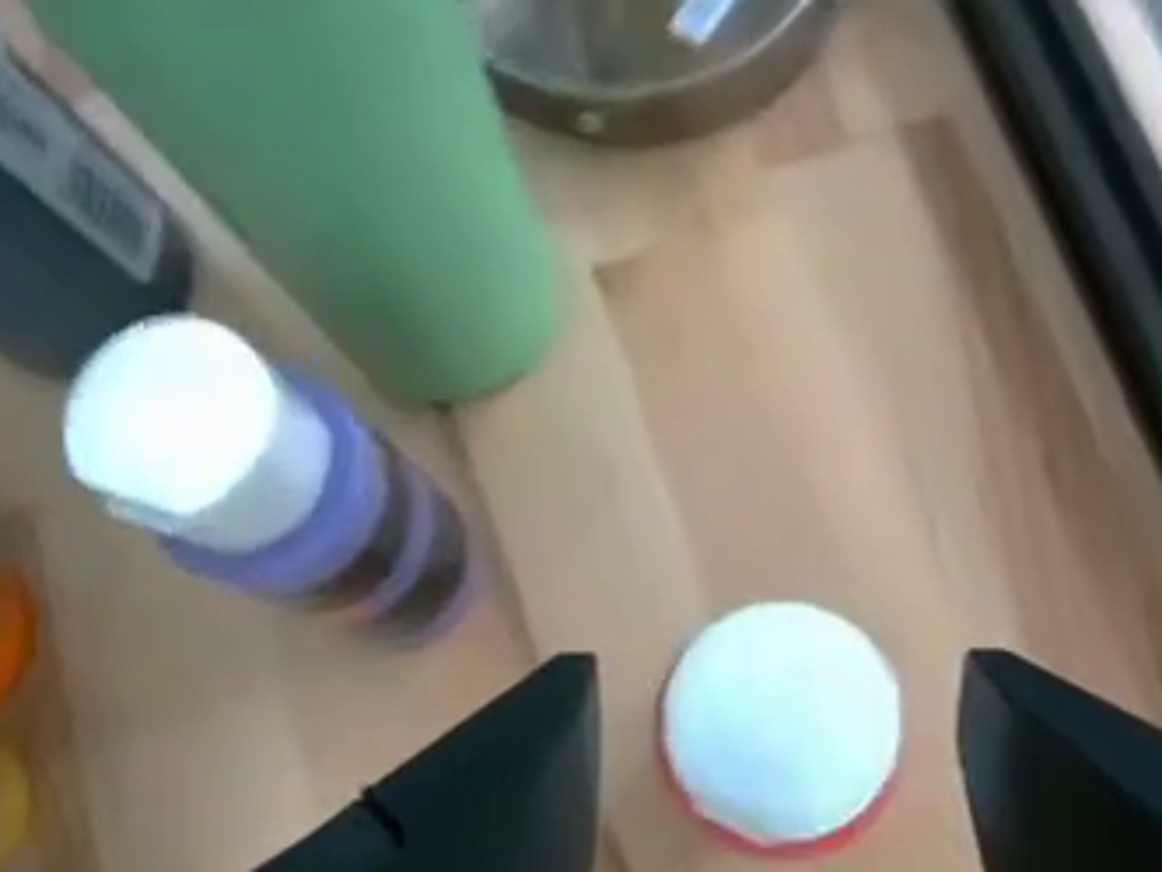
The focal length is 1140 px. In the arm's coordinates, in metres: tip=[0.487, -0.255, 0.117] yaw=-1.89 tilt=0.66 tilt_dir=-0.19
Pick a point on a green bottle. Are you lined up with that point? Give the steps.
Green bottle: at (257, 12)
Going straight down, the gripper lands at: (808, 729)
Offset right in the image ~ -0.060 m
Offset up in the image ~ 0.075 m
Image right, in the arm's axes = (cos(yaw), sin(yaw)) = (cos(-1.89), sin(-1.89)) = (-0.314, -0.949)
Image up, in the arm's axes = (-sin(yaw), cos(yaw)) = (0.949, -0.314)
Move = offset right * image right + offset up * image up = -0.060 * (-0.314, -0.949) + 0.075 * (0.949, -0.314) = (0.090, 0.033) m
Goal = tip + move = (0.487, -0.255) + (0.090, 0.033) = (0.577, -0.222) m
Distance to move = sqrt(0.090**2 + 0.033**2) = 0.096 m
Lined up (within 0.02 m)? 0.096 >= 0.02, so no
